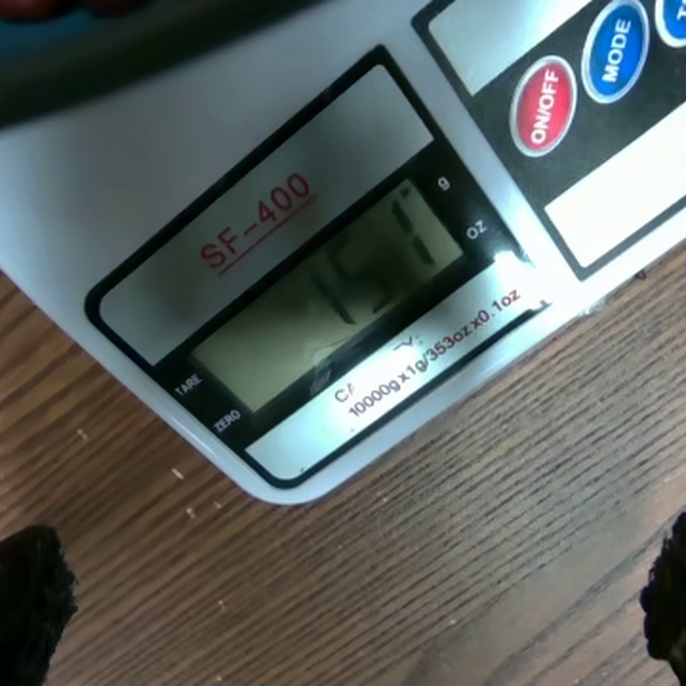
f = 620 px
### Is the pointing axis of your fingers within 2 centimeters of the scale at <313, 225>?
No

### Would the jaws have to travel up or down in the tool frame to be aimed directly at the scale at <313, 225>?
Up

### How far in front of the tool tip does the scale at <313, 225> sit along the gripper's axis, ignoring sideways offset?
0.035 meters

